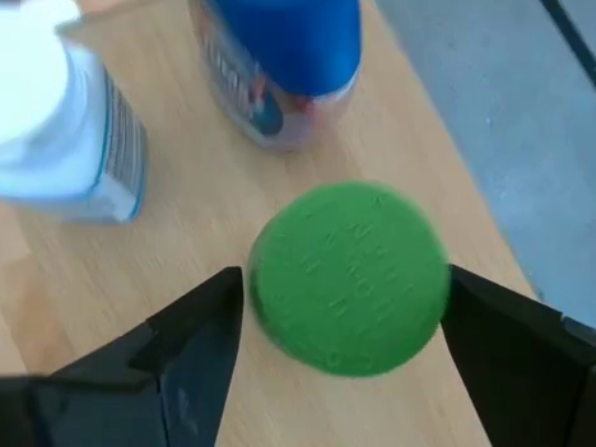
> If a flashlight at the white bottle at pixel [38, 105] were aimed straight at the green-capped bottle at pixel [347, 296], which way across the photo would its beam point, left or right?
right
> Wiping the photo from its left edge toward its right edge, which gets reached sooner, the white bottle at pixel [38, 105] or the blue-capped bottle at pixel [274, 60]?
the white bottle
